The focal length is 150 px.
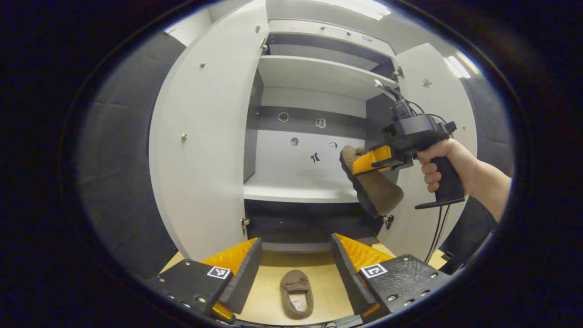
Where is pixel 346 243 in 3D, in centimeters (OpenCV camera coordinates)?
(5.4, 8.7, 11.7)

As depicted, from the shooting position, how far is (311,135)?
0.590m

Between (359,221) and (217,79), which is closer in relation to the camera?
(217,79)

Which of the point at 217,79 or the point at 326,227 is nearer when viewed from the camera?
the point at 217,79

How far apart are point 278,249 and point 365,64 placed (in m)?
0.960

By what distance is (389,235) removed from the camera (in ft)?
1.226

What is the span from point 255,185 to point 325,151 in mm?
334

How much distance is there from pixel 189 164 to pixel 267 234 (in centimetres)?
45.2

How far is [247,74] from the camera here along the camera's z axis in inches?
9.88

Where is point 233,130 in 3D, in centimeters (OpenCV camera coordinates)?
(-11.0, -7.5, 25.5)

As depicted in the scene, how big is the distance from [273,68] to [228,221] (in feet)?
1.776

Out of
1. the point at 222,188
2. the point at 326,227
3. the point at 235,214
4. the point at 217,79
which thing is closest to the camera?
the point at 217,79

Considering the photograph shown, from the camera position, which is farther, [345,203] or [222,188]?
[345,203]

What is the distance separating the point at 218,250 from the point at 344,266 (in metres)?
0.214

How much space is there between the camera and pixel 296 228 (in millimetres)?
530

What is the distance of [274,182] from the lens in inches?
19.31

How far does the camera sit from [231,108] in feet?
0.734

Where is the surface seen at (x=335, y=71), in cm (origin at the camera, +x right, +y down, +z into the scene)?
(15.1, -36.8, 38.3)

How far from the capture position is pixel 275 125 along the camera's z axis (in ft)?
1.903

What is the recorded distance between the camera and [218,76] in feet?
0.483

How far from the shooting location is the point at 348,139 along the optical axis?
595 mm

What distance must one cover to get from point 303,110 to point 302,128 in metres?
0.088

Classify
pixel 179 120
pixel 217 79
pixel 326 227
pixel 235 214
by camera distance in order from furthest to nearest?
1. pixel 326 227
2. pixel 235 214
3. pixel 217 79
4. pixel 179 120
